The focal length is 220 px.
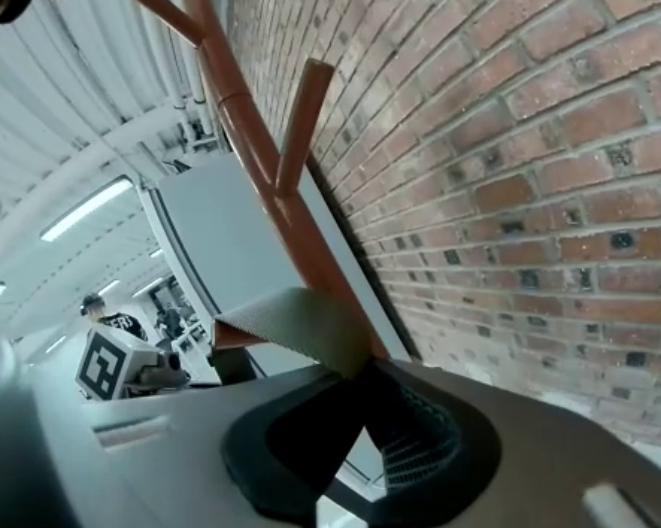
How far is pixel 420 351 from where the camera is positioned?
0.936m

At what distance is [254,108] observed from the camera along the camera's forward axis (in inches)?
6.30

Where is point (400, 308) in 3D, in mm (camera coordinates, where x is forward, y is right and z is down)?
(871, 280, 182)

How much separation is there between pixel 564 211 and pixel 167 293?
718.2 centimetres

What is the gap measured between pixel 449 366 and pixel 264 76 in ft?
4.868

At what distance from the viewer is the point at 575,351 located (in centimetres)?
27.1

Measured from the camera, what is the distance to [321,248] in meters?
0.171

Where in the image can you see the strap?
[287, 321]

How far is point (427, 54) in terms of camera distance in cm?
26.2

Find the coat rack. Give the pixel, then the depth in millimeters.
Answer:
[255, 133], 158 millimeters

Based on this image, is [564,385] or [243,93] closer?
[243,93]

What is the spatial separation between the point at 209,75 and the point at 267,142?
0.087 meters

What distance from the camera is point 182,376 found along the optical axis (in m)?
0.226

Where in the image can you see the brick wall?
[599,102]

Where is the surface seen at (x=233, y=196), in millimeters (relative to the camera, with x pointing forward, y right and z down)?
(698, -316, -213)

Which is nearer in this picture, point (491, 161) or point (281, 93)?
point (491, 161)

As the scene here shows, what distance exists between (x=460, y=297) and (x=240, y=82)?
0.607 m

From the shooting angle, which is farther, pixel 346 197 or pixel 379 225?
pixel 346 197

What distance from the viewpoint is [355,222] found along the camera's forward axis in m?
0.825

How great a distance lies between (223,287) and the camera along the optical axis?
27.03 inches
